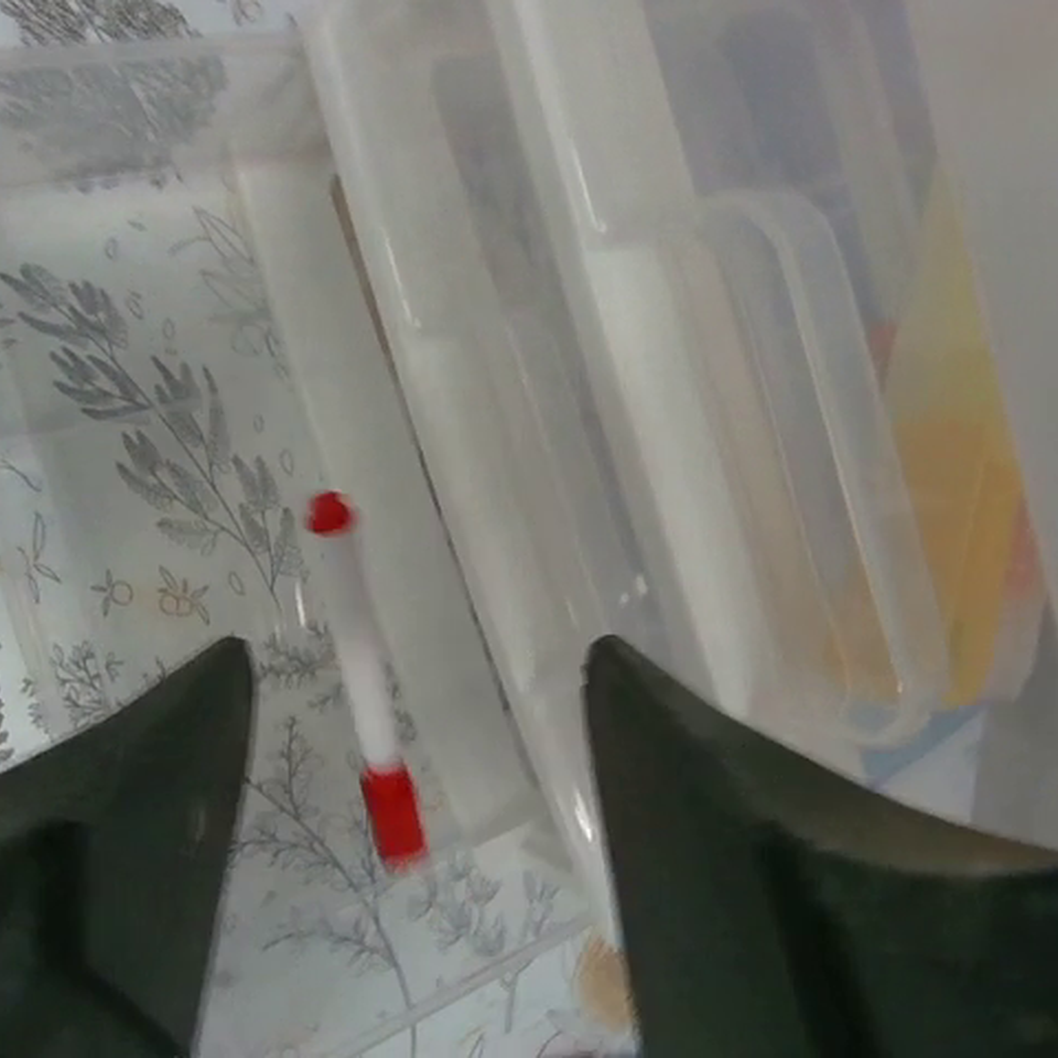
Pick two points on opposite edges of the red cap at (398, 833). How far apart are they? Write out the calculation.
True span: about 3.0 cm
Opposite edges: (384, 772), (407, 867)
Span in the image = sqrt((407 - 384)^2 + (867 - 772)^2) = 98 px
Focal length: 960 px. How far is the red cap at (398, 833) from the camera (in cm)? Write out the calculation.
Distance = focal length * true span / span in the image = 960 * 3.0 / 98 = 29.4 cm
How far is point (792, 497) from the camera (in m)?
0.148
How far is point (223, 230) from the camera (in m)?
0.263
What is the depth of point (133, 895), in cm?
8.9
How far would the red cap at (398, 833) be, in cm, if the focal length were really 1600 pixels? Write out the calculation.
Distance = focal length * true span / span in the image = 1600 * 3.0 / 98 = 49.0 cm
